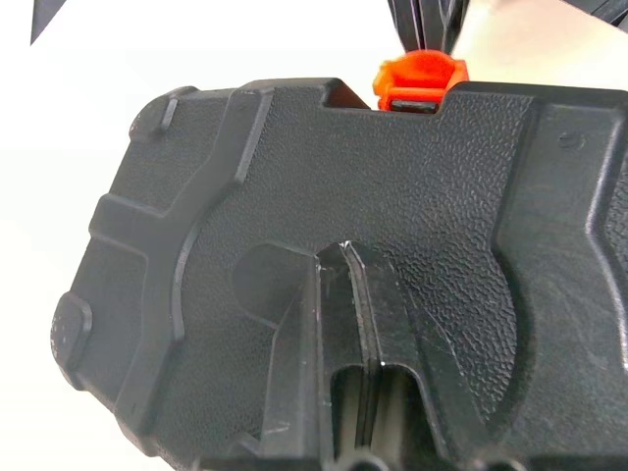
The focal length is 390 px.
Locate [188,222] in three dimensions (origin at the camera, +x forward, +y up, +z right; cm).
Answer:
(12.7, 0.4, -4.1)

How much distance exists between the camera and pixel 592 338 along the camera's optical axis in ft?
0.236

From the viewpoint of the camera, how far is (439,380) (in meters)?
0.063

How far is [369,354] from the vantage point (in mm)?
61

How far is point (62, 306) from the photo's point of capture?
15.6cm

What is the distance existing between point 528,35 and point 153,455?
19.7 cm

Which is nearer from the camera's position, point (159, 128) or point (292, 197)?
point (292, 197)

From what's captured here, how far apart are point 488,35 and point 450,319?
5.15 inches

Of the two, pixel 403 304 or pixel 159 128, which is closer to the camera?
pixel 403 304

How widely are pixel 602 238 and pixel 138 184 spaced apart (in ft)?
0.483

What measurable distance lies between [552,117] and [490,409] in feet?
0.206

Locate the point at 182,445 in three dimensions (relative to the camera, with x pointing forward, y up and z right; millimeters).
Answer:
(110, -61, -38)

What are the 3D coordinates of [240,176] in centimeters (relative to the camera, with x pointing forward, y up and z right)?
(12.2, 1.9, -2.3)

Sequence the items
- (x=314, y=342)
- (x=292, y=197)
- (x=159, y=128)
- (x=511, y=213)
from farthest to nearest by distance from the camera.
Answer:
(x=159, y=128)
(x=292, y=197)
(x=511, y=213)
(x=314, y=342)

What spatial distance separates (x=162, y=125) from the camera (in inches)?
5.89

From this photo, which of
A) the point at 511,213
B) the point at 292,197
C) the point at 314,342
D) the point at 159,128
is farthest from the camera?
the point at 159,128

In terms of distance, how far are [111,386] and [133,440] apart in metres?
0.022

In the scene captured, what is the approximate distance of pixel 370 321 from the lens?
68 millimetres

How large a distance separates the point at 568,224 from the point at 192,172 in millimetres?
113

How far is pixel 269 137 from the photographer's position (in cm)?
12.1

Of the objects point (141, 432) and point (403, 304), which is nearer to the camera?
point (403, 304)

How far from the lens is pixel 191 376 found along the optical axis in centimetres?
11.3

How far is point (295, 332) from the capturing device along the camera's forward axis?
6.7 cm
